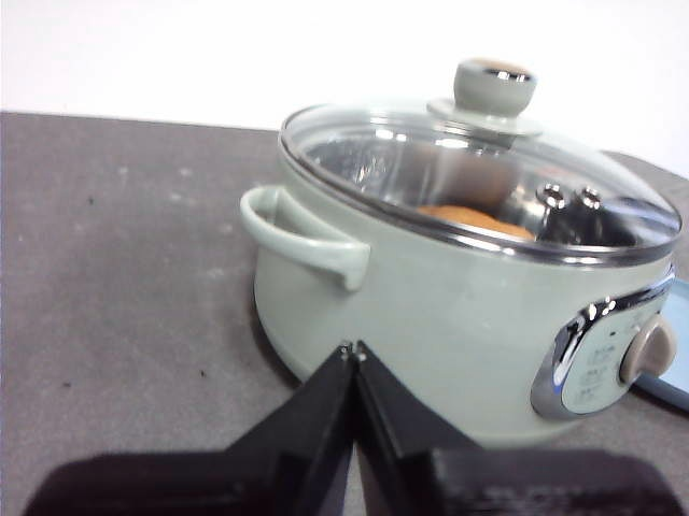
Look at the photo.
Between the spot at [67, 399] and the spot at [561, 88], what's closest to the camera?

the spot at [67, 399]

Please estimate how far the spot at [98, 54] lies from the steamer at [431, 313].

63.5 centimeters

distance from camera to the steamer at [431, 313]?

22.1 centimeters

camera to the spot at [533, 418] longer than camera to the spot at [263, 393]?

no

